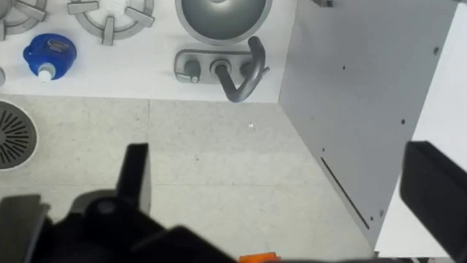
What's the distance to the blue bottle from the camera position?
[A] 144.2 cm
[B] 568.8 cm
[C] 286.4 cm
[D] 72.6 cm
[D]
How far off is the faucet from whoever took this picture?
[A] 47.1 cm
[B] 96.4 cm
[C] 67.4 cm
[C]
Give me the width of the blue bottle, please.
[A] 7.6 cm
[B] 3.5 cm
[A]
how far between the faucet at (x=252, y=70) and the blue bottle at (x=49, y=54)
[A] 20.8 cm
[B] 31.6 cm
[B]
